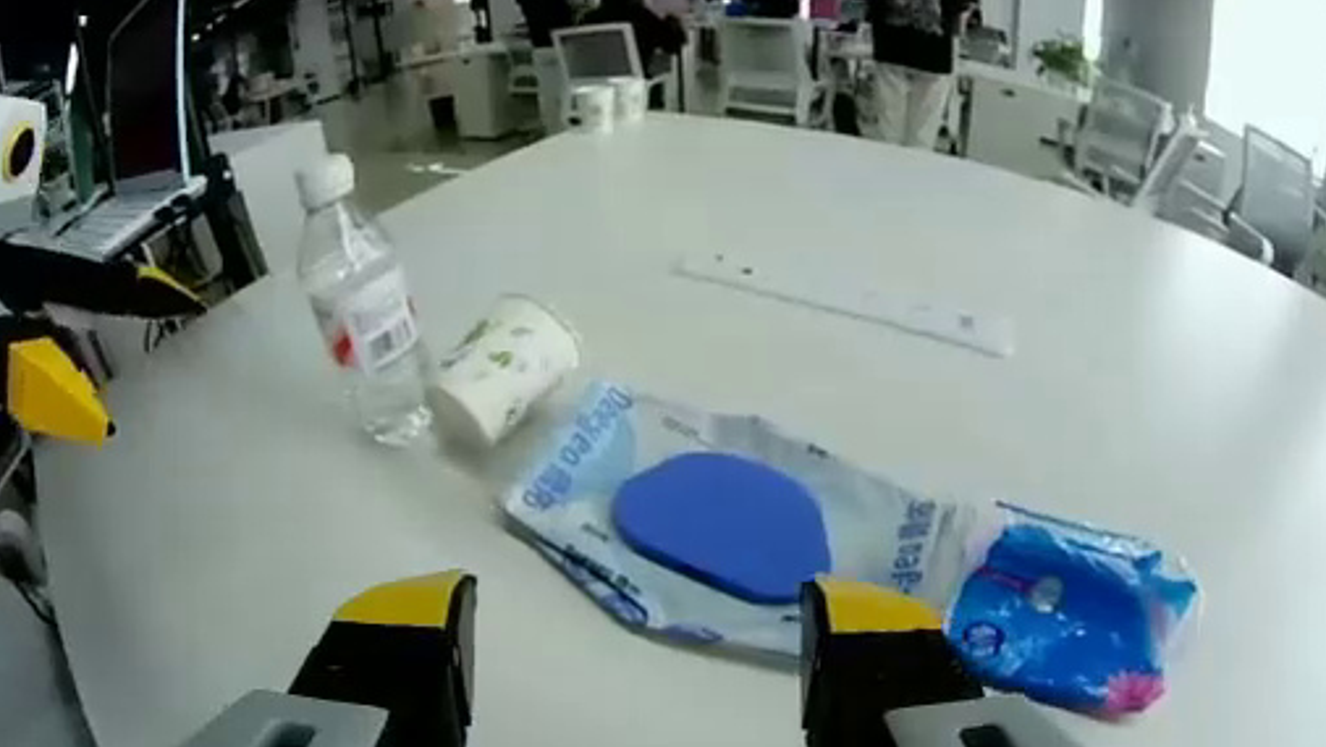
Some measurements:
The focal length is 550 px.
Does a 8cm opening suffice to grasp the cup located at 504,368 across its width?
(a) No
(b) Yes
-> b
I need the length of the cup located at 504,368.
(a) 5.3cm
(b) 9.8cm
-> b
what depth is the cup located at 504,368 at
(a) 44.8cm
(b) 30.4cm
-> b
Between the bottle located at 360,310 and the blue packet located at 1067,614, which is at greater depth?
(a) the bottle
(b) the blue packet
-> a
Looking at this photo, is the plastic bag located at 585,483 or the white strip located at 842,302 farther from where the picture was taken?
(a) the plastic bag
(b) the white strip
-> b
